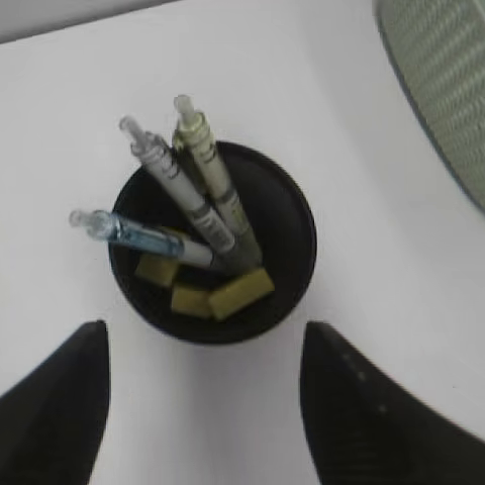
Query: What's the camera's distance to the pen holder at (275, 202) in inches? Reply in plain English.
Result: Approximately 8.5 inches.
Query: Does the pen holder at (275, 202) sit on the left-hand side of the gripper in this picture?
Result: no
